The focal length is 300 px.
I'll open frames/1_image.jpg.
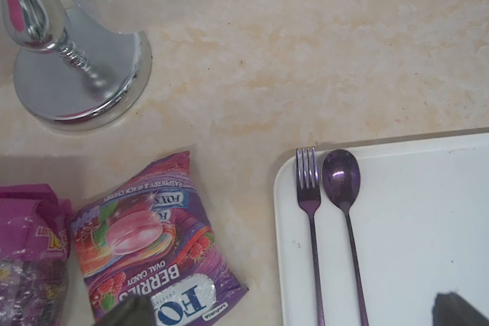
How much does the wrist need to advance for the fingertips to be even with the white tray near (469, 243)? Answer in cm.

14.6 cm

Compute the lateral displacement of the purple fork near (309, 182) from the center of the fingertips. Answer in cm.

right: 2.7 cm

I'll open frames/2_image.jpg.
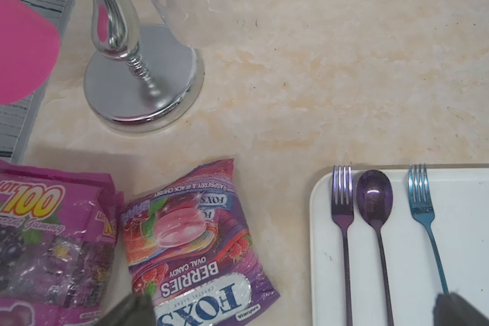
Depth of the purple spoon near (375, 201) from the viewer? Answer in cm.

30.3 cm

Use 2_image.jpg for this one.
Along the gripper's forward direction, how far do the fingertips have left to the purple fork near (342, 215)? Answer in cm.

17.5 cm

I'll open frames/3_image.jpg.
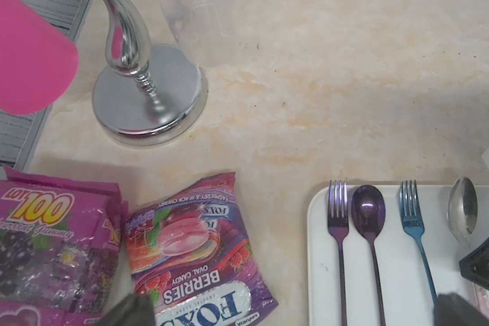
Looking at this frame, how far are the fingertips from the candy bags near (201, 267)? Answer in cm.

22.2 cm

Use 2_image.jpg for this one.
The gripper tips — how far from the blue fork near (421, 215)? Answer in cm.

25.7 cm

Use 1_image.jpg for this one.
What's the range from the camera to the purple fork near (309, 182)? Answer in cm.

29.4 cm

